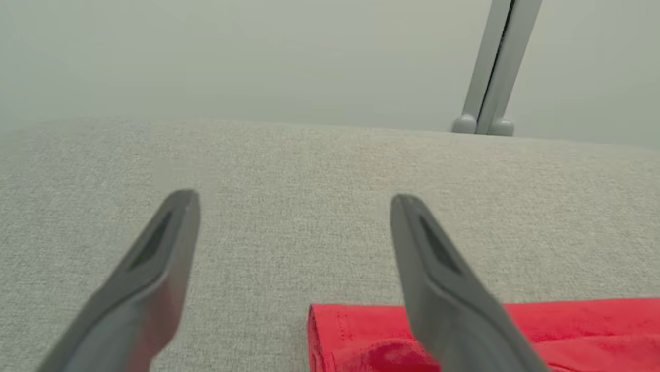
The picture puts pixel column 229, row 121 at a depth of 0.478 m.
The scene depth at pixel column 532, row 130 is 0.887 m.
In this image, the depth of pixel column 440, row 275 is roughly 0.084 m.
Comparing how far pixel column 158, row 45 and pixel column 434, row 334 are from the camera, the farther is pixel column 158, row 45.
The range from the camera to pixel column 74, row 6 is 0.735 m.
In this image, the depth of pixel column 312, row 126 is roughly 0.487 m.
